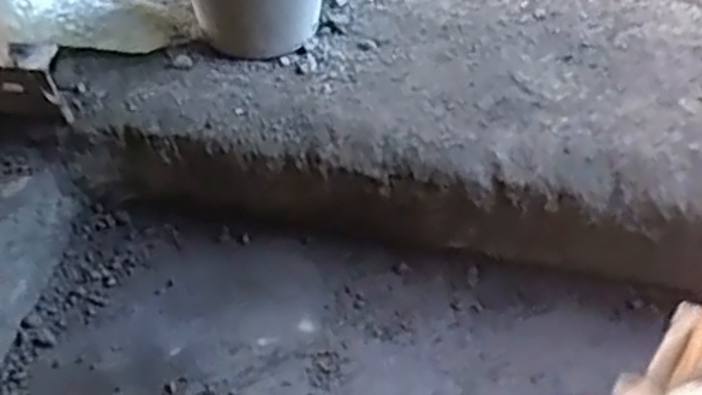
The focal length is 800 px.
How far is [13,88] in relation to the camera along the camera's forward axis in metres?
1.077

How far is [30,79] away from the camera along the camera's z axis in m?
1.084

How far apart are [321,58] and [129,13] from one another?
29.0cm

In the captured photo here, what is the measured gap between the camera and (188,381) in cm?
111.3

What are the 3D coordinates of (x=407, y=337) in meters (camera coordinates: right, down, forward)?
(0.080, 0.195, 1.137)

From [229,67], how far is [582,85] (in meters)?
0.517

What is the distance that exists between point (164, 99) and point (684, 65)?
762 millimetres

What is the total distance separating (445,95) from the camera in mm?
1139

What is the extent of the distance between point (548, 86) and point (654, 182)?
0.649 feet

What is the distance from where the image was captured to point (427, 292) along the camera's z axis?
1171mm

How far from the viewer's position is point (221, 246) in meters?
1.234

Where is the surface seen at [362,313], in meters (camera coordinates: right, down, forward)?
(0.017, 0.166, 1.161)

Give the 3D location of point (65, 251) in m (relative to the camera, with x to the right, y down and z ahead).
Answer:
(-0.427, 0.080, 1.204)

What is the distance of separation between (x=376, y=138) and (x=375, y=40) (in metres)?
0.211

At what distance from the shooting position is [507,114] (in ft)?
3.625

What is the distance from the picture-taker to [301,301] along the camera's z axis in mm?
1175

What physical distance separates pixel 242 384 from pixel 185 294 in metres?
0.165

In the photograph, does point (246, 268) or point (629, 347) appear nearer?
point (629, 347)

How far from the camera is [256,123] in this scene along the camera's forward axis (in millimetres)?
1127
